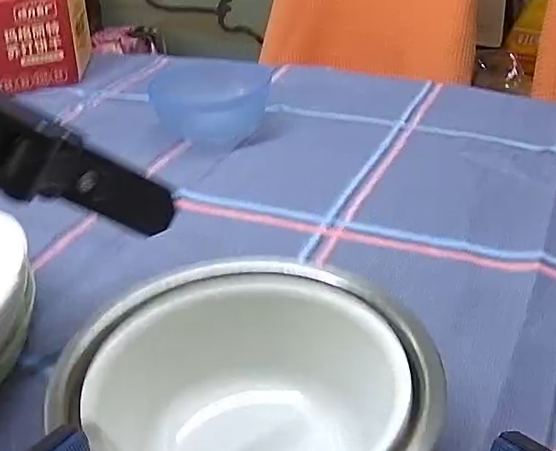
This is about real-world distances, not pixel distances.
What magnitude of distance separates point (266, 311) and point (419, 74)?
78.4cm

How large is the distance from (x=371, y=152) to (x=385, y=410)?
0.939 ft

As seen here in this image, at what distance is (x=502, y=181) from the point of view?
1.391 feet

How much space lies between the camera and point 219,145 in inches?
19.55

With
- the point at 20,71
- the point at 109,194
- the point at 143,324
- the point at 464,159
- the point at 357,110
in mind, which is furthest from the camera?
the point at 20,71

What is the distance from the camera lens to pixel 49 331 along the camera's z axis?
0.316 metres

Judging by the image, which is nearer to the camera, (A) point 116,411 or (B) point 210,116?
(A) point 116,411

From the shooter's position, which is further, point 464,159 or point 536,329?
point 464,159

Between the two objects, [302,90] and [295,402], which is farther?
[302,90]

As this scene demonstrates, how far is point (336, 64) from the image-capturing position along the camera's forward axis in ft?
3.421

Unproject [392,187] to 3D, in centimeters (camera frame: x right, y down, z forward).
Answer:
(7.7, -2.6, 42.5)

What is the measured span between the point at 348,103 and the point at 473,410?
1.164 ft

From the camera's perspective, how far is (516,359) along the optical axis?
279 millimetres

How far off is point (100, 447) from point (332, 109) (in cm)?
40.8

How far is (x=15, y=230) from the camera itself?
315 mm

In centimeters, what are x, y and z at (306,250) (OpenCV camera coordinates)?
(1.6, 1.4, 36.7)

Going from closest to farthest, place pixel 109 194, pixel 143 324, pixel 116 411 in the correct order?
pixel 109 194 < pixel 116 411 < pixel 143 324

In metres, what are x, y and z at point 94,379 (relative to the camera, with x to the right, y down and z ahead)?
(-0.068, 0.056, 0.225)

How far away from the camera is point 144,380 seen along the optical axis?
243mm

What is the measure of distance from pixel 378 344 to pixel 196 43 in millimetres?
1705

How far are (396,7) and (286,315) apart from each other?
32.50 inches

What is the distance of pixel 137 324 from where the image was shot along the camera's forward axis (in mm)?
248

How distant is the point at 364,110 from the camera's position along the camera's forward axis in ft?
1.784
